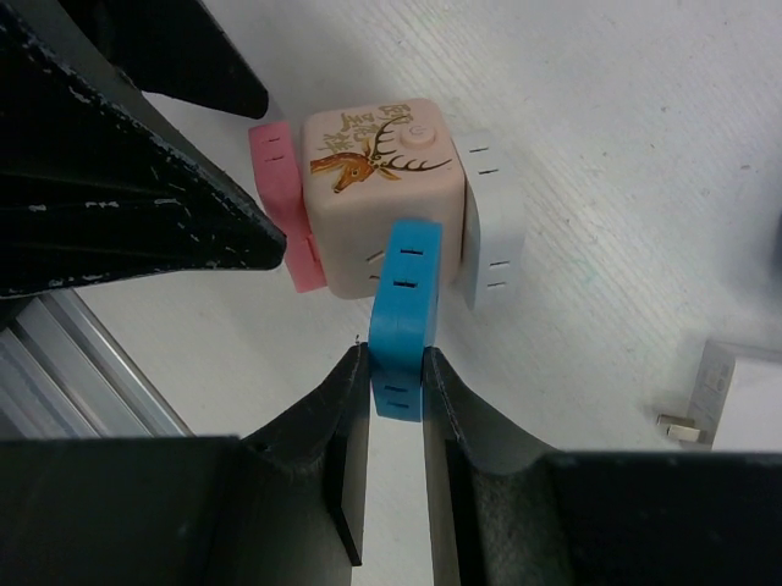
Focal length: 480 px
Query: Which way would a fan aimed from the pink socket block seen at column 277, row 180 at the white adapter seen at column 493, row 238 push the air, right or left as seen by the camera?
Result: Right
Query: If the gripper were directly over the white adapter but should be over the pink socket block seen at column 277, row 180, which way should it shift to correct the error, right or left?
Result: Left
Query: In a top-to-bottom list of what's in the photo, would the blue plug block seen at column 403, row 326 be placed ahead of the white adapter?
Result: No
